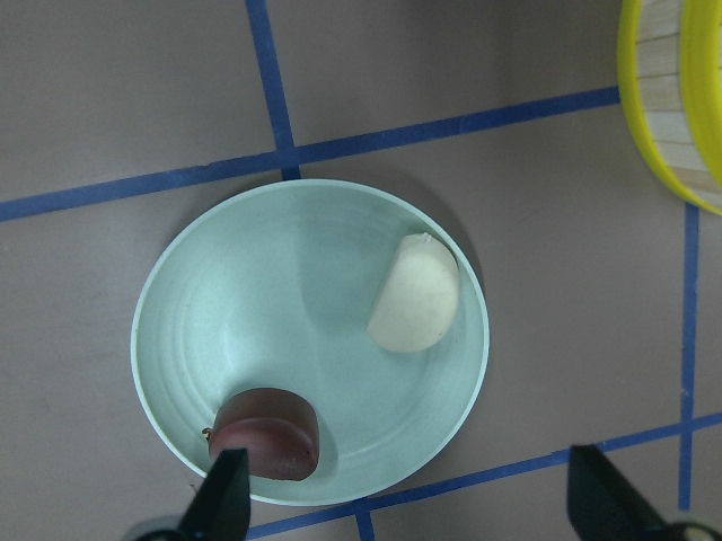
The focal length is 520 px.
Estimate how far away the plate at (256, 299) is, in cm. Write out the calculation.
True size ≈ 19.7 cm
Edge pixels: (131, 342), (487, 342)
Size in the image = 487 - 131 = 356 px
Depth = focal length * true size / size in the image = 520 * 19.7 / 356 = 28.8 cm
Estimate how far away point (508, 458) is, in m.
0.361
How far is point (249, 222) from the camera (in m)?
0.284
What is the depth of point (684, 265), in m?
0.336
